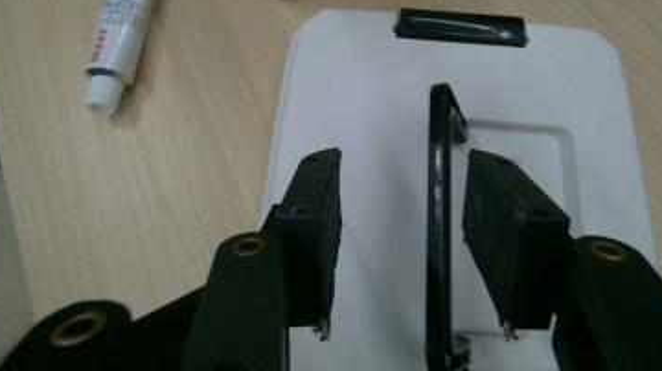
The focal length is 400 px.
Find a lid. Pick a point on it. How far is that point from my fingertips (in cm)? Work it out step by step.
Where the fingertips would meet: pixel (395, 173), depth ≈ 11.2 cm
Lid: pixel (105, 90), depth ≈ 20.4 cm
Forward = object depth - fingertip depth = 20.4 - 11.2 = 9.2 cm
Right of the fingertips ≈ -14.1 cm
Down from the fingertips ≈ -3.7 cm
Straight-line distance = √(forward² + right² + down²) = √(9.2² + (-14.1)² + (-3.7)²) = 17.2 cm
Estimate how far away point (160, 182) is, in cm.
20.5
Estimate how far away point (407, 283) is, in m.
0.17
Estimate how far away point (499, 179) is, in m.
0.08
